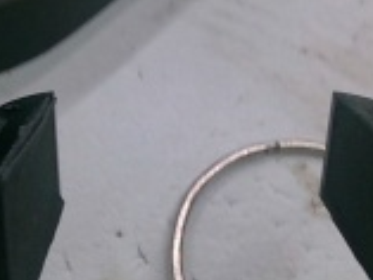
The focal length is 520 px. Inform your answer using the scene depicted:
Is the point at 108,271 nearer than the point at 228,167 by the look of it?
Yes

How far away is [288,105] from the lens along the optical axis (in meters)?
0.188

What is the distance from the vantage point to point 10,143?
3.28 inches

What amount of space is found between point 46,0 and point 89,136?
0.155 ft

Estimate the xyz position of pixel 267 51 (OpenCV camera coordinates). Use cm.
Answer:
(3.1, -3.5, 20.3)

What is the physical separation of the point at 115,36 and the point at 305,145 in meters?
0.080

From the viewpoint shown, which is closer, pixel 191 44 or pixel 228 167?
pixel 228 167

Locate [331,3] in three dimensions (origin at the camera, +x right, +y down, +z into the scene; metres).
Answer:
(0.063, -0.060, 0.228)

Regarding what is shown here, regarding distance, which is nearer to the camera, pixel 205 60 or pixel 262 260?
pixel 262 260

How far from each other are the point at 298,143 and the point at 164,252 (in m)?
0.061

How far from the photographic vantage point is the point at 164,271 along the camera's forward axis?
0.471ft

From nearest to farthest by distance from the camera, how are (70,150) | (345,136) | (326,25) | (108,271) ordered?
(345,136), (108,271), (70,150), (326,25)

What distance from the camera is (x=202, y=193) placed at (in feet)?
0.526

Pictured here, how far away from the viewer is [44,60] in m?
0.181

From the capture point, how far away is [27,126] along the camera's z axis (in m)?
0.090

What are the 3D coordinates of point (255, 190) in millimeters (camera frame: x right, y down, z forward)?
(21, 16, 164)

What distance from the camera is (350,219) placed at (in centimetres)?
9.9

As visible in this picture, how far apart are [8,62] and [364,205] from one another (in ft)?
0.417

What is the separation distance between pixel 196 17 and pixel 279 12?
0.120ft

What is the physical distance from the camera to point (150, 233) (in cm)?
14.9

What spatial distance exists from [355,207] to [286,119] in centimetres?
8.9

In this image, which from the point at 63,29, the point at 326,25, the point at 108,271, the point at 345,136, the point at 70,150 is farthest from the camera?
the point at 326,25

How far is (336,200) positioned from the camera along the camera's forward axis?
0.344ft
